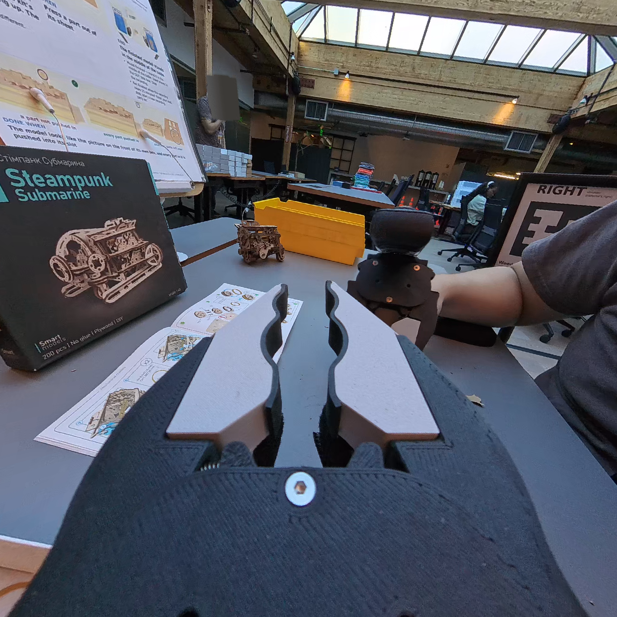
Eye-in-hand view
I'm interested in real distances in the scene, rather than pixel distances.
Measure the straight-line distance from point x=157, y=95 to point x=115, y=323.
Roughly 37.3 centimeters
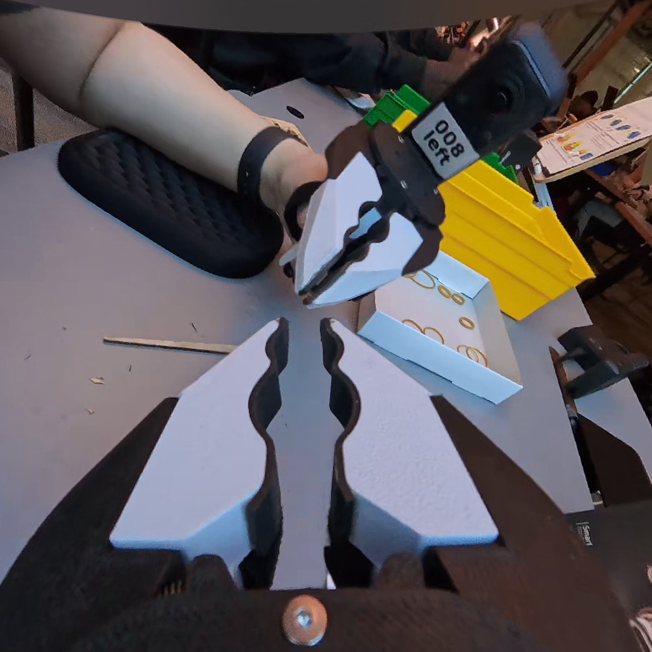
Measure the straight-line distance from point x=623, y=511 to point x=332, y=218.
Roughly 29.9 centimeters
